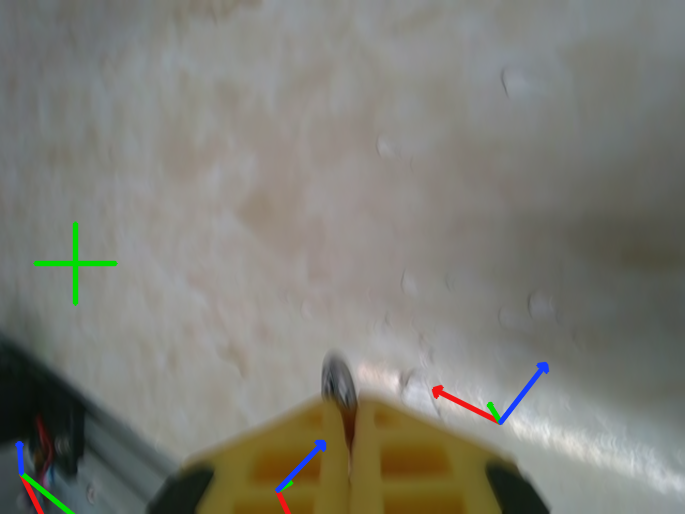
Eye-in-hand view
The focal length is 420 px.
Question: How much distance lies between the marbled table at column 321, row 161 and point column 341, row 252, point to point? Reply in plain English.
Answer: From the marbled table at column 321, row 161 to point column 341, row 252 it is 1.6 inches.

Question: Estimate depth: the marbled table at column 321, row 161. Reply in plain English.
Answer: In camera coordinates, the marbled table at column 321, row 161 has a depth of 7.3 inches.

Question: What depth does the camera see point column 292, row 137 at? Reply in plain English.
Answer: Relative to the camera, point column 292, row 137 sits at a depth of 7.7 inches.

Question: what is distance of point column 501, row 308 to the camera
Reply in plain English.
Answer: From where the picture was taken, point column 501, row 308 is about 5.6 inches away.

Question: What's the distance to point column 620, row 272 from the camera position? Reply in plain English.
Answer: Point column 620, row 272 is at a depth of 4.8 inches.

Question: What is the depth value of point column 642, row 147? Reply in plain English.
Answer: The distance from the camera to point column 642, row 147 comes out to 4.6 inches.

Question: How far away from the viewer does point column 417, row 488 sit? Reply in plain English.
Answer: Looking through the camera, point column 417, row 488 is about 2.3 inches away.

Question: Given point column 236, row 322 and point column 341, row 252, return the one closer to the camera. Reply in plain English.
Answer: The nearer to the camera, of point column 236, row 322 and point column 341, row 252, is point column 341, row 252.

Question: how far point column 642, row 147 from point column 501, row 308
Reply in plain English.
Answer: The Euclidean distance from point column 642, row 147 to point column 501, row 308 measures 2.5 inches.

